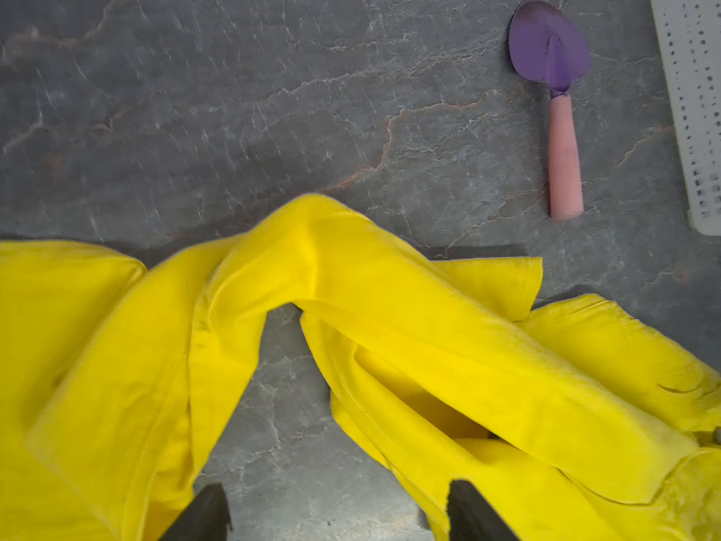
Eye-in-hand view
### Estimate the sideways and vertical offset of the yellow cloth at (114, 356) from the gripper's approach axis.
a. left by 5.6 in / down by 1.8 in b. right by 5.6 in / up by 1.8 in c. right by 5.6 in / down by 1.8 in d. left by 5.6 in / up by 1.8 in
a.

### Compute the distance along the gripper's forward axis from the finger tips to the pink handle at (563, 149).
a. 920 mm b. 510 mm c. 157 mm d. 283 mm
d.

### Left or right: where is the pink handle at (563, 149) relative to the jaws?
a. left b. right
b.

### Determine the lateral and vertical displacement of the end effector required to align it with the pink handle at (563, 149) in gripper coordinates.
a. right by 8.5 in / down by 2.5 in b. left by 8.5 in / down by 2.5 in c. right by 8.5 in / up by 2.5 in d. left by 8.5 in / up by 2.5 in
c.

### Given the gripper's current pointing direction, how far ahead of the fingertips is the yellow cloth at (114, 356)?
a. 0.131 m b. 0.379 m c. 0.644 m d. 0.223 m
a.

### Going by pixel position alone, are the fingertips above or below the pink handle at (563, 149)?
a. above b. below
b.

